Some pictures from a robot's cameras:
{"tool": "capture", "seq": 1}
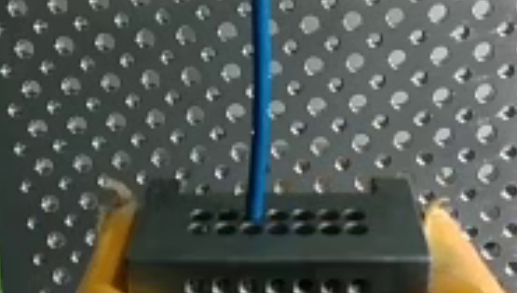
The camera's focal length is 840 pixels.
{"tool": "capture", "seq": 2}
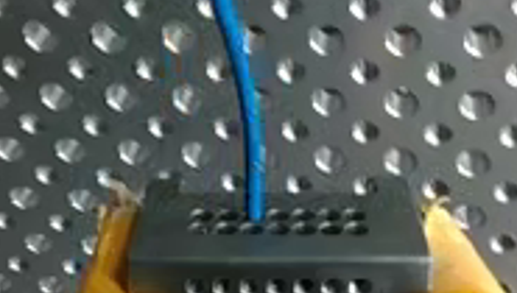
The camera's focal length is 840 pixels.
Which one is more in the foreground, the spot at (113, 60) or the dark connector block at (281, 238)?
the dark connector block at (281, 238)

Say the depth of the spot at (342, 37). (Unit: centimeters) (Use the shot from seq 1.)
39.7 centimeters

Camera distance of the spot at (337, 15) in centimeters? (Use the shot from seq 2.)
21.7 centimeters

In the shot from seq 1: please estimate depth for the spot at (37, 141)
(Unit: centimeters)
42.2 centimeters

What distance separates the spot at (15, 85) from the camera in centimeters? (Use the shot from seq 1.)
41.5 centimeters

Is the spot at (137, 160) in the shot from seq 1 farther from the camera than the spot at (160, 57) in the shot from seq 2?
yes

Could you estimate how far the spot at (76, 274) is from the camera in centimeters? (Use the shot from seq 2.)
29.3 centimeters

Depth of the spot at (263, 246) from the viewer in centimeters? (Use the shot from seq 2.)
11.4 centimeters

